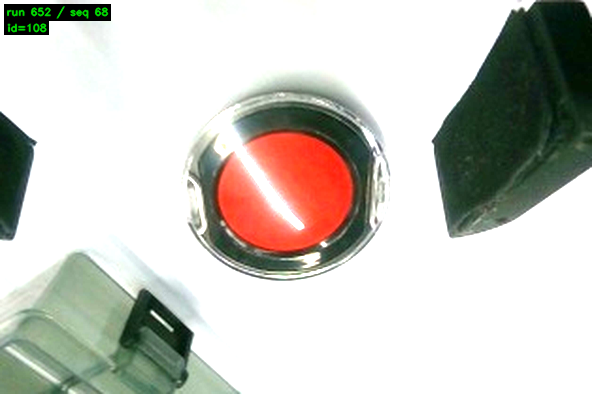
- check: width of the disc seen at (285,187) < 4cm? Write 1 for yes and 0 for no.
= 0
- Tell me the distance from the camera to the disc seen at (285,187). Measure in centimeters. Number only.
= 12.2
